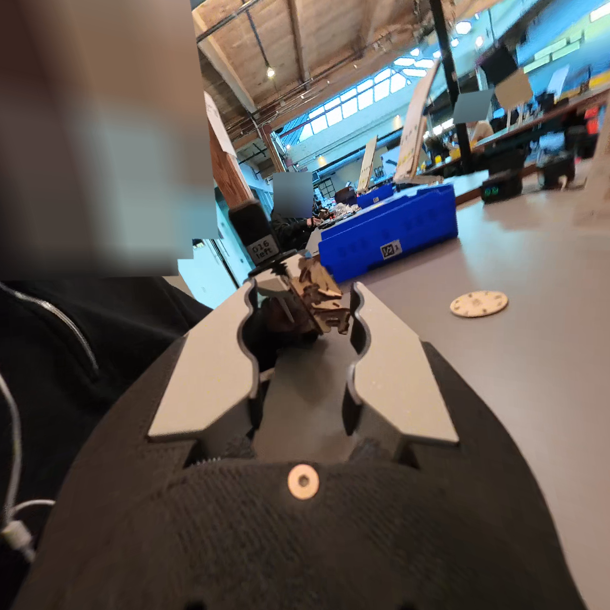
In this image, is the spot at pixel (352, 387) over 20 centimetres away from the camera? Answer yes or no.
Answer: No.
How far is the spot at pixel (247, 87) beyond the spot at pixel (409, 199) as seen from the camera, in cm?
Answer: 400.8 centimetres.
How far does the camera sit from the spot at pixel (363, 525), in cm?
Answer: 4.4 centimetres.
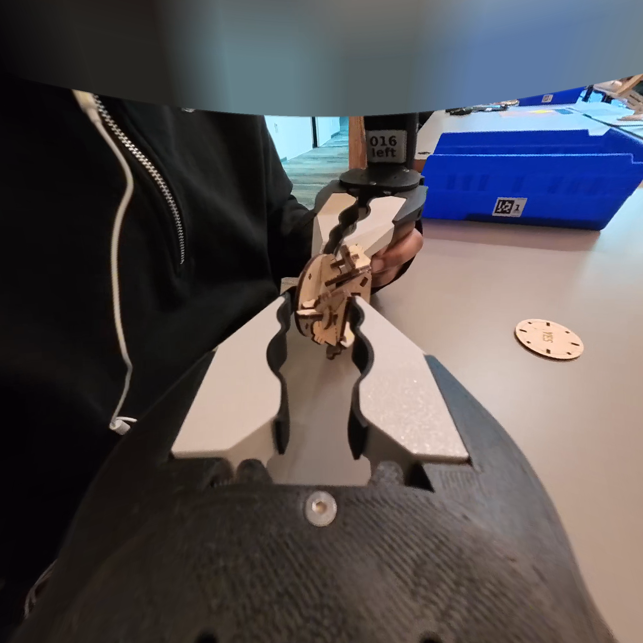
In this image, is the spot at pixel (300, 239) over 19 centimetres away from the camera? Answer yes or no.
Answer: Yes.
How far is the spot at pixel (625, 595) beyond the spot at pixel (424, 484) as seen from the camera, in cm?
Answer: 7.2 centimetres.
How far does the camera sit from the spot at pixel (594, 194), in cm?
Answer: 37.9 centimetres.
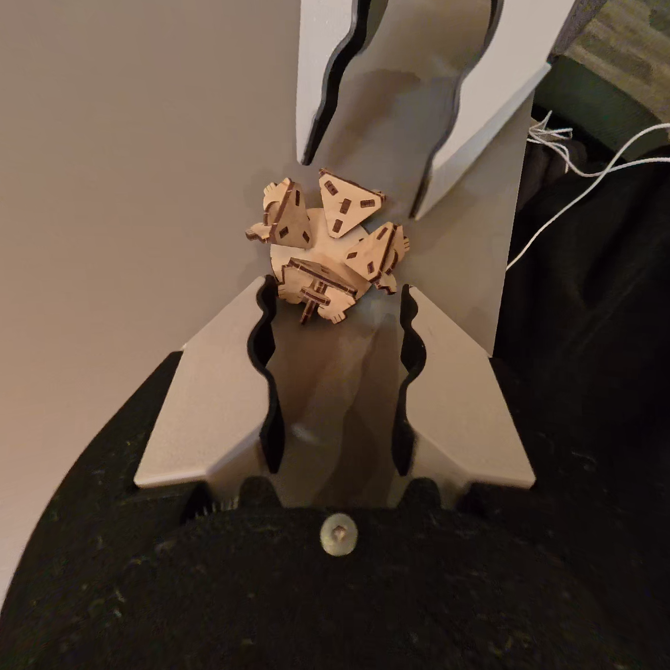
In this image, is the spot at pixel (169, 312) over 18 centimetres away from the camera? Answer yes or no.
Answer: No.
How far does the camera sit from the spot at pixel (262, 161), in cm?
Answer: 16.4 centimetres.
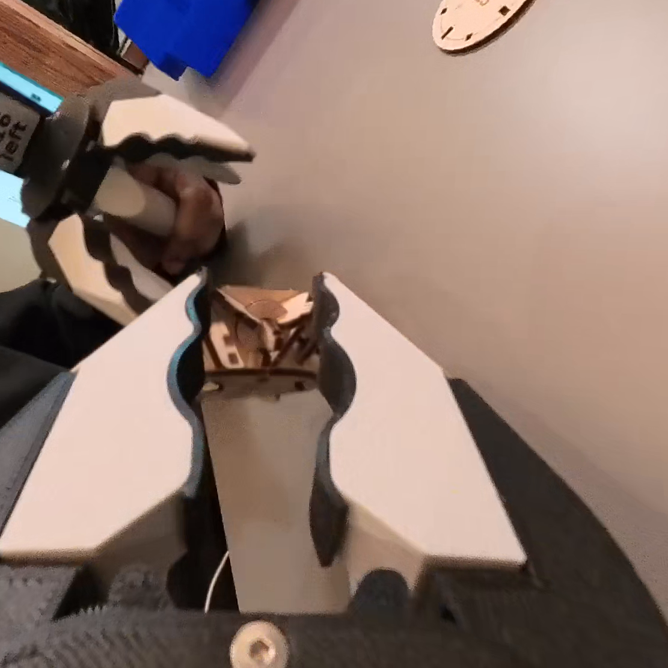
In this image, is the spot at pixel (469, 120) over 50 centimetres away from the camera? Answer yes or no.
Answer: No.
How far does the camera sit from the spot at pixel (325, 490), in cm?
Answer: 7.6 centimetres.
